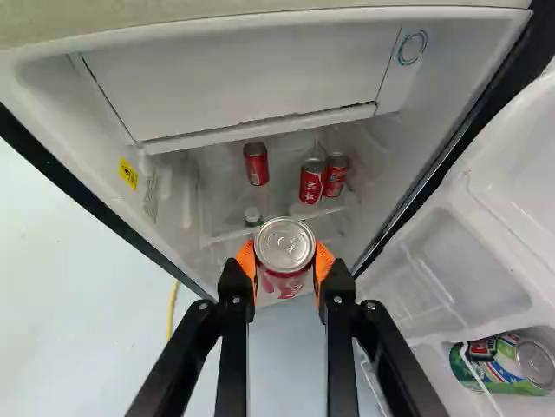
Between the spot at x=476, y=122 and the red can at x=285, y=247, the one that comes first in depth is the red can at x=285, y=247.
Between the pale cap at x=252, y=215 and the open fridge at x=234, y=78, the one that comes first in depth is the open fridge.
Between the spot at x=88, y=242 and the green can at x=498, y=363, the one that comes first in depth is the green can at x=498, y=363.
Between the spot at x=255, y=105 and the spot at x=316, y=155, the one that comes first in depth is the spot at x=255, y=105.
Between the spot at x=160, y=230 and the spot at x=279, y=148, the one that comes first in depth is the spot at x=160, y=230.
The distance between the lens and the spot at x=468, y=391 is 28cm.
The distance of the spot at x=160, y=230 from the red can at x=285, y=247 is about 21cm.
